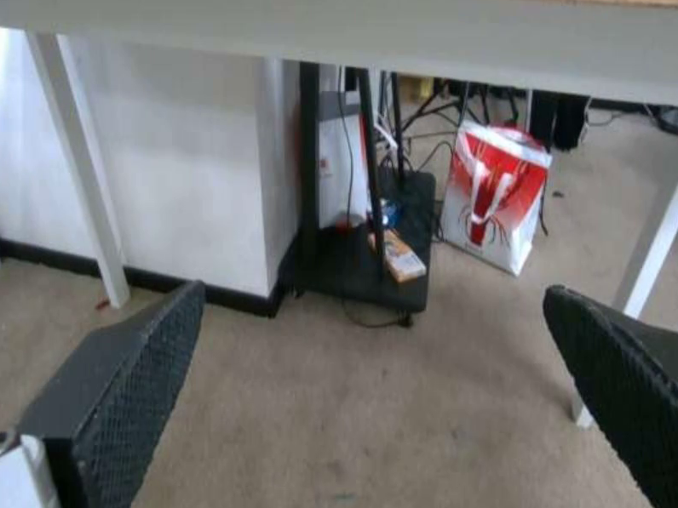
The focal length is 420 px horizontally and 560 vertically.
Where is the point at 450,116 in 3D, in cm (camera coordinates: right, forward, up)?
(62.3, 234.5, 57.6)

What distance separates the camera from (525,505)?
792 mm

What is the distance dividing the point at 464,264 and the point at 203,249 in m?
0.820

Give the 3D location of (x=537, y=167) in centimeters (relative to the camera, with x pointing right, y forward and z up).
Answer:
(57.2, 120.3, 18.7)

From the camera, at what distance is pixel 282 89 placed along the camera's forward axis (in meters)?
1.044

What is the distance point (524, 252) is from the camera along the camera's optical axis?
1366 millimetres

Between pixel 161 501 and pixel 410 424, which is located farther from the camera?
pixel 410 424

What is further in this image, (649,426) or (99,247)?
(99,247)

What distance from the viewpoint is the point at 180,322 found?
0.320ft

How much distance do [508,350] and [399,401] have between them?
34.2 cm

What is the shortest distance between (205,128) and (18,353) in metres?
0.649

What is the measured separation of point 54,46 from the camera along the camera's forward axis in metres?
0.876

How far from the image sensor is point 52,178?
1138 millimetres

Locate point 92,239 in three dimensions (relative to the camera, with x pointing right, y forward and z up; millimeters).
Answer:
(-634, 1059, 27)

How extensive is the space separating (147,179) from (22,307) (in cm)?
47.9

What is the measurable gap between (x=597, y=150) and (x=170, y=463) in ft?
7.359

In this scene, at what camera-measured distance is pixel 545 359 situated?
42.54 inches

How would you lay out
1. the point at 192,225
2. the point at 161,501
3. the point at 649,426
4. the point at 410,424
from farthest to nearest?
the point at 192,225 > the point at 410,424 > the point at 161,501 > the point at 649,426

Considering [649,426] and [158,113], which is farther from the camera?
[158,113]

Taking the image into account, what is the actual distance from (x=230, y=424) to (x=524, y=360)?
74.7 centimetres

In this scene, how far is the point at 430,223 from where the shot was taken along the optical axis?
1.370m

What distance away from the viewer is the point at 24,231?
4.091 ft

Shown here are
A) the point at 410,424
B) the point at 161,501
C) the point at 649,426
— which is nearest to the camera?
the point at 649,426
